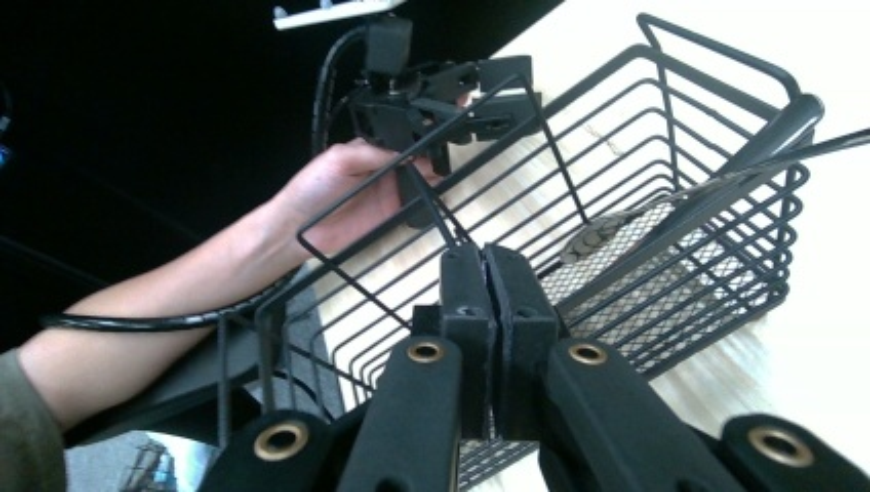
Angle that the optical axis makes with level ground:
46 deg
